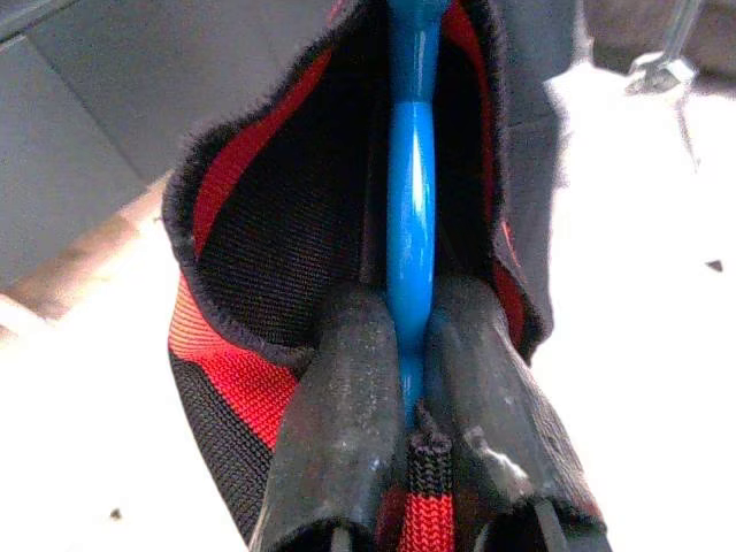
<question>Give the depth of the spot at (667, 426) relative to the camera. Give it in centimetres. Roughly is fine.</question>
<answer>~70cm</answer>
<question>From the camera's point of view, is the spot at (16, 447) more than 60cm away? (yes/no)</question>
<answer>yes</answer>
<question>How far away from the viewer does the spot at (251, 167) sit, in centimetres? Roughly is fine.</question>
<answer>~9cm</answer>
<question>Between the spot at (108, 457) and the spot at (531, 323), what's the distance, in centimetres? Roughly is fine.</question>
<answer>~91cm</answer>
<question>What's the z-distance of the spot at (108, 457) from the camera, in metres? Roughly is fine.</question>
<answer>~0.80m</answer>
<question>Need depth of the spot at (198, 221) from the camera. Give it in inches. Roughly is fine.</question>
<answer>~3in</answer>
